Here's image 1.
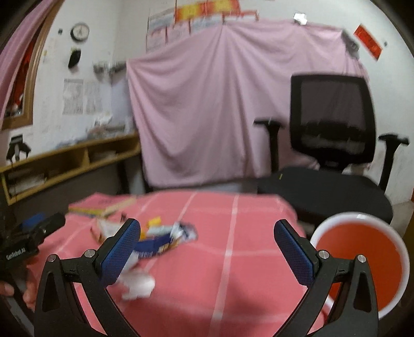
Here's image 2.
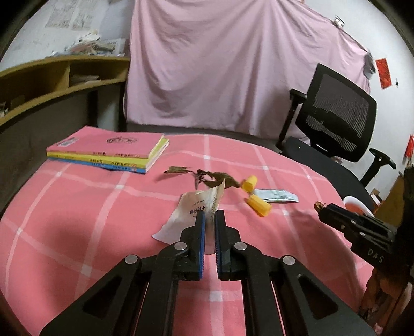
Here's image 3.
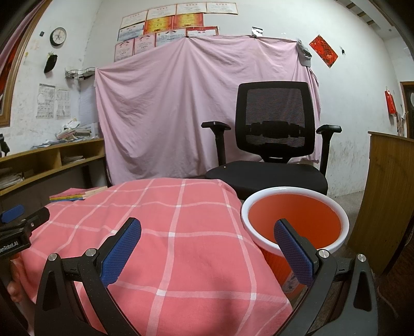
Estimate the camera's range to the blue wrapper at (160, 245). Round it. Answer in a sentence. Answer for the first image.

From where the picture was taken, the blue wrapper at (160, 245) is about 8 inches away.

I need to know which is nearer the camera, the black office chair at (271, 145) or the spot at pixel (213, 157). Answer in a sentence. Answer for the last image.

Comparing the black office chair at (271, 145) and the spot at pixel (213, 157), the smaller distance from the camera belongs to the black office chair at (271, 145).

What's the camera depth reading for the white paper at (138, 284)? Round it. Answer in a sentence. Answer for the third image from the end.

The distance from the camera to the white paper at (138, 284) is 5 inches.

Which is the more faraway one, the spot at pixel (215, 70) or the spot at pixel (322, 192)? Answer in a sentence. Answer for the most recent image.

Between the spot at pixel (322, 192) and the spot at pixel (215, 70), the one that lies farther from the camera is the spot at pixel (215, 70).

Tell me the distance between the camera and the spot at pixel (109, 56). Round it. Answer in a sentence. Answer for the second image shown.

The range from the camera to the spot at pixel (109, 56) is 19 inches.

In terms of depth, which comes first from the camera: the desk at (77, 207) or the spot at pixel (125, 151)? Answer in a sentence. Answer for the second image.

The nearer to the camera, of the desk at (77, 207) and the spot at pixel (125, 151), is the desk at (77, 207).

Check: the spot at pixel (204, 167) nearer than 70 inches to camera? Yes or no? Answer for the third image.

yes

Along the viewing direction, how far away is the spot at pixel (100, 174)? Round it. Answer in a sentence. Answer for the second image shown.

From the look of it, the spot at pixel (100, 174) is 7 inches from the camera.

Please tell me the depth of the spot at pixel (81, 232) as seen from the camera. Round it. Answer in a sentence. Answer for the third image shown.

From where the picture was taken, the spot at pixel (81, 232) is about 8 inches away.

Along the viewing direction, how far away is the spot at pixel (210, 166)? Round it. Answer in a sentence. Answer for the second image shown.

Measured from the camera, the spot at pixel (210, 166) is 10 inches away.

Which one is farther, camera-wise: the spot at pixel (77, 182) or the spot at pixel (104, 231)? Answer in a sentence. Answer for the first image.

From the camera's viewpoint, the farther of the spot at pixel (77, 182) and the spot at pixel (104, 231) is the spot at pixel (77, 182).

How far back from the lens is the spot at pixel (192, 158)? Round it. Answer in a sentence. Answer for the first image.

The spot at pixel (192, 158) appears at a camera distance of 43 inches.

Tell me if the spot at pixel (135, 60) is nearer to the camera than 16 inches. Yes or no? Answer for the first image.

no

